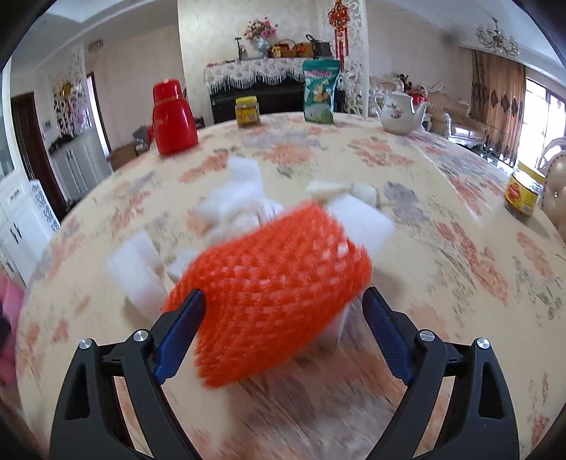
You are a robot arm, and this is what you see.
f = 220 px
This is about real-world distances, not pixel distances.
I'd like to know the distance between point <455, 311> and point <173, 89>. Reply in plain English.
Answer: A string stretched from point <455, 311> to point <173, 89> would measure 0.764 meters.
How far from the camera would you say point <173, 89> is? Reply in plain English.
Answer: The scene depth at point <173, 89> is 0.470 meters.
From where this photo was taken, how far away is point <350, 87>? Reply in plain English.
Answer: The distance between the lens and point <350, 87> is 2.046 meters.
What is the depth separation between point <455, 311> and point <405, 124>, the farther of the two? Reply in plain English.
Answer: From the camera, point <405, 124> is more distant than point <455, 311> by 0.398 meters.
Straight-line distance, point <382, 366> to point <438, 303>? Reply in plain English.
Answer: The distance of point <382, 366> from point <438, 303> is about 0.086 meters.
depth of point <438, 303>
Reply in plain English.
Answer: The depth of point <438, 303> is 0.162 meters.
